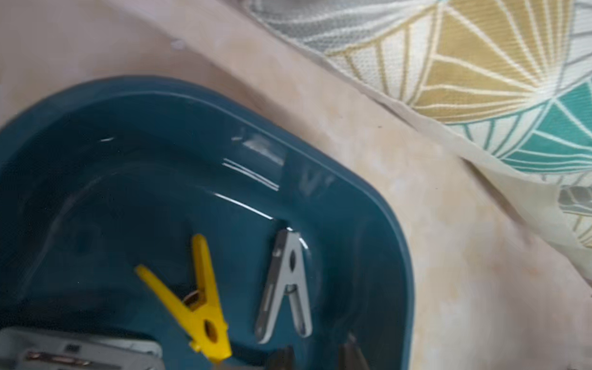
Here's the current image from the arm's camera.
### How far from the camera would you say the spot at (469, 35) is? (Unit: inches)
Approx. 5.0 inches.

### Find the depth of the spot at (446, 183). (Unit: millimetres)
Approx. 296 millimetres.

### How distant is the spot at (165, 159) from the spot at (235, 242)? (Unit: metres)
Approx. 0.052 metres.

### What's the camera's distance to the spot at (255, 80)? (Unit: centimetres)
Approx. 19.5 centimetres.

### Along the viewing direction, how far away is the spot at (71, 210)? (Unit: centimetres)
Approx. 13.3 centimetres.

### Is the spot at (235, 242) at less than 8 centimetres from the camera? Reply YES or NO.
NO.

